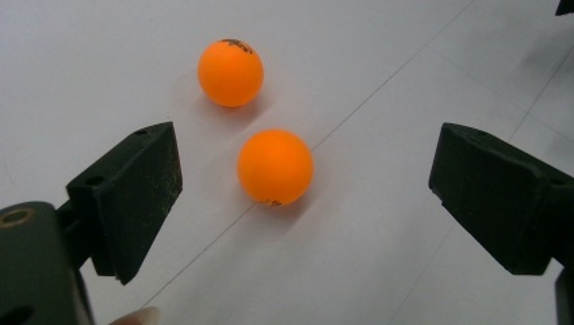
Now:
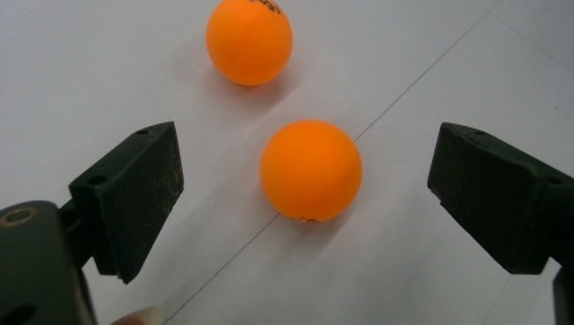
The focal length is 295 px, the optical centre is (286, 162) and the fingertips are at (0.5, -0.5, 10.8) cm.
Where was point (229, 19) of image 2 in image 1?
[214, 59]
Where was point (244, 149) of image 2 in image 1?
[227, 156]
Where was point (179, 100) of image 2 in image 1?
[177, 119]
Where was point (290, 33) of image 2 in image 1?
[261, 67]
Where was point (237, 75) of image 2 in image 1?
[221, 99]
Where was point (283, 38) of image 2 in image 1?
[256, 71]
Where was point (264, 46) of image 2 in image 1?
[241, 77]
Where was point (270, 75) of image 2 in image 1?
[247, 98]
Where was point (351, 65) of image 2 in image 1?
[313, 89]
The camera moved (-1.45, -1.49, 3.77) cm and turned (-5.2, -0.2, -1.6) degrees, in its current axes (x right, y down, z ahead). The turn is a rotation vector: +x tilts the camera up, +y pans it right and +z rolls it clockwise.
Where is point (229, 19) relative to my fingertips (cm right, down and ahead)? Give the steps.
Same point in image 1: (214, 59)
Lens distortion: small
Corrected for the turn = (214, 59) rotated by (5.2, 0.2, 1.6) degrees = (216, 26)
Parallax in x = 216 - 229 = -13 px
Pixels from centre = 216 - 286 = -70 px
Depth = (focal length * move right - pixels from centre * move ahead) / parallax = (295 * (-1.45) - (-70) * 3.77) / (-13) = (-427.75 - (-263.9)) / (-13) = -163.85 / (-13) = 12.6 cm
Right of the camera = (x - centre x) * depth / focal length = (229 - 286) * 12.6 / 295 = -2.4 cm
Down from the camera = (y - centre y) * depth / focal length = (19 - 162) * 12.6 / 295 = -6.1 cm
From the fingertips = (right, down, depth) - fingertips = (-2.4, -6.1, 12.6) - (0.5, -0.5, 10.8) = (-2.9, -5.6, 1.8) cm
Between the fingers? no
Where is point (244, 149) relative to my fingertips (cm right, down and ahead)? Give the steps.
Same point in image 1: (227, 156)
Lens distortion: small
Corrected for the turn = (227, 156) rotated by (5.2, 0.2, 1.6) degrees = (228, 127)
Parallax in y = 127 - 149 = -22 px
Pixels from centre = 127 - 162 = -35 px
Depth = (focal length * move down - pixels from centre * move ahead) / parallax = (295 * (-1.49) - (-35) * 3.77) / (-22) = (-439.55 - (-131.95)) / (-22) = -307.6 / (-22) = 14.0 cm
Right of the camera = (x - centre x) * depth / focal length = (244 - 286) * 14.0 / 295 = -2.0 cm
Down from the camera = (y - centre y) * depth / focal length = (149 - 162) * 14.0 / 295 = -0.6 cm
From the fingertips = (right, down, depth) - fingertips = (-2.0, -0.6, 14.0) - (0.5, -0.5, 10.8) = (-2.5, -0.1, 3.2) cm
Between the fingers? no
